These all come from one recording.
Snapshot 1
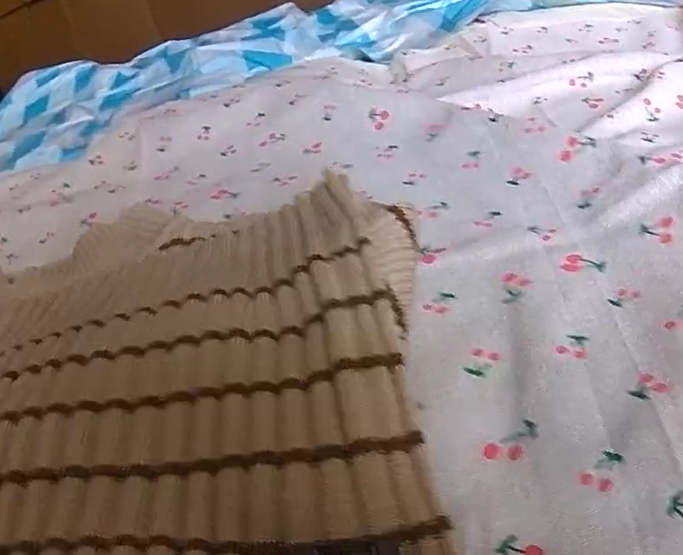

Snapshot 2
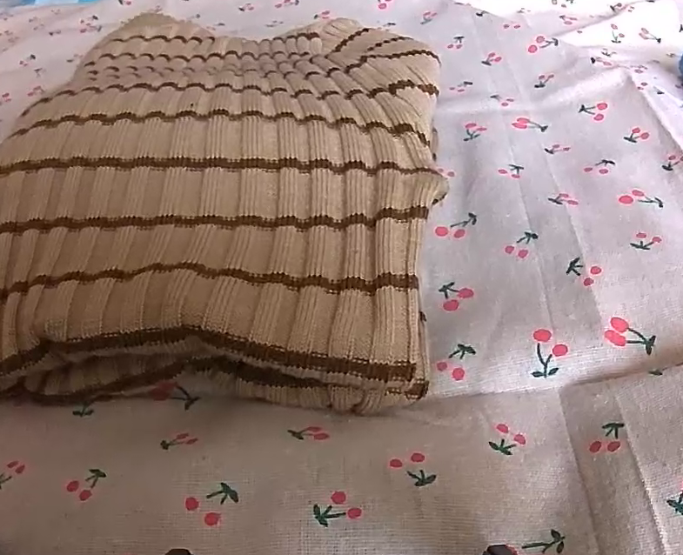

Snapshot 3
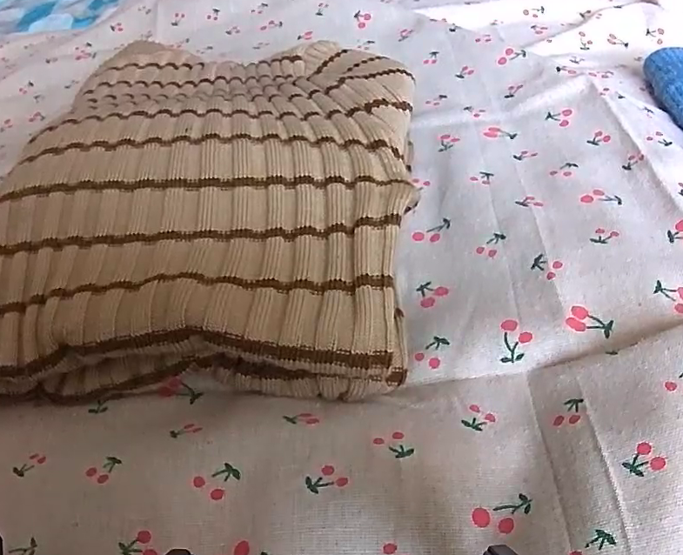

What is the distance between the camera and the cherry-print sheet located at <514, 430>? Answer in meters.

About 0.204 meters.

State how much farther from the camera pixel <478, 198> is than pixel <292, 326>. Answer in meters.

About 0.091 meters.

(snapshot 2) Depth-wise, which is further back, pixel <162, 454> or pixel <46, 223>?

Pixel <46, 223>.

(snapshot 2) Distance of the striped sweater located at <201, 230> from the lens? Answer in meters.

About 0.209 meters.

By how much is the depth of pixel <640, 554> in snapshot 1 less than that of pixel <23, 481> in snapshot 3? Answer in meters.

0.060 meters.

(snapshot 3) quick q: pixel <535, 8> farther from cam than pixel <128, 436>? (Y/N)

Y.

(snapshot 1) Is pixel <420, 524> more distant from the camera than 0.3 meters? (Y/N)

N.

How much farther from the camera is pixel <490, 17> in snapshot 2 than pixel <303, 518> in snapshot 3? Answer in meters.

0.212 meters.

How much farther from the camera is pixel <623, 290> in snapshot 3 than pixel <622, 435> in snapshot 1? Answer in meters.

0.059 meters.

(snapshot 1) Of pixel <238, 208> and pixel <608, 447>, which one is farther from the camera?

Pixel <238, 208>.

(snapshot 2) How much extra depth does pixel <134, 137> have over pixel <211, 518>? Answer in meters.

About 0.074 meters.

